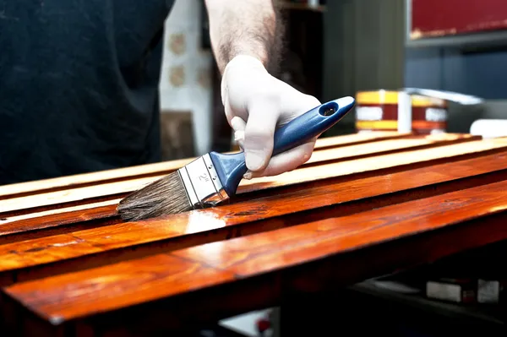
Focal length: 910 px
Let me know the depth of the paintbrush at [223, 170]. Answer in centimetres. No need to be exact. 75 centimetres.
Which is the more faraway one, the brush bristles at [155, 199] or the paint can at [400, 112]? It would be the paint can.
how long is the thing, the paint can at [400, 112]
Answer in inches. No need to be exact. 5 inches end to end.
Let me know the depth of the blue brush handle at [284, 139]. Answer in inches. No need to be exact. The camera is 30 inches from the blue brush handle at [284, 139].
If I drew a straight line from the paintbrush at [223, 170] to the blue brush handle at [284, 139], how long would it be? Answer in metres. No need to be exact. Approximately 0.06 metres.
